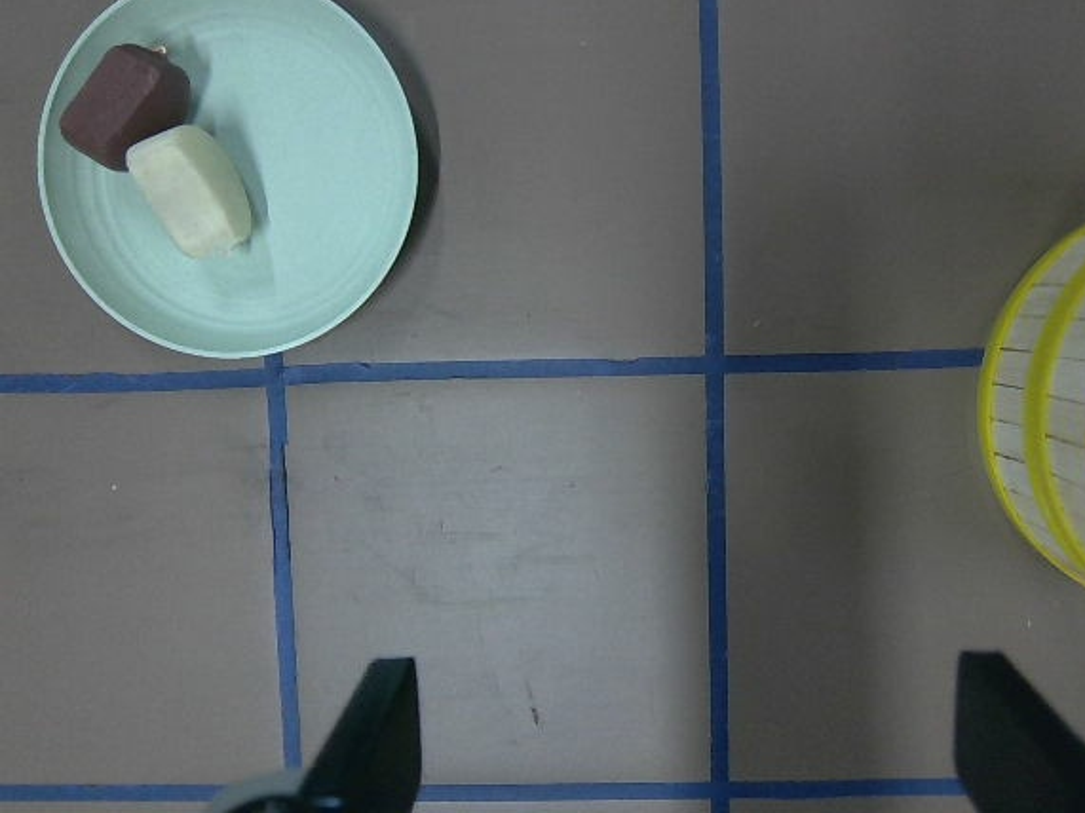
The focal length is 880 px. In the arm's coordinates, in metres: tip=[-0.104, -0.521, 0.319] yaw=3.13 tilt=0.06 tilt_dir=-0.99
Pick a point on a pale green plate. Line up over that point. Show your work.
Pale green plate: at (297, 92)
Where the gripper would land: (656, 433)
Error right in the picture ~ -0.192 m
Error up in the picture ~ 0.186 m
Picture right, in the arm's axes = (cos(yaw), sin(yaw)) = (cos(3.13), sin(3.13)) = (-1.000, 0.012)
Picture up, in the arm's axes = (-sin(yaw), cos(yaw)) = (-0.012, -1.000)
Move = error right * picture right + error up * picture up = -0.192 * (-1.000, 0.012) + 0.186 * (-0.012, -1.000) = (0.190, -0.188) m
New position = tip + move = (-0.104, -0.521) + (0.190, -0.188) = (0.086, -0.709) m
Length of the move = sqrt(0.190**2 + (-0.188)**2) = 0.267 m
Lined up already (within 0.02 m)? 0.267 >= 0.02, so no
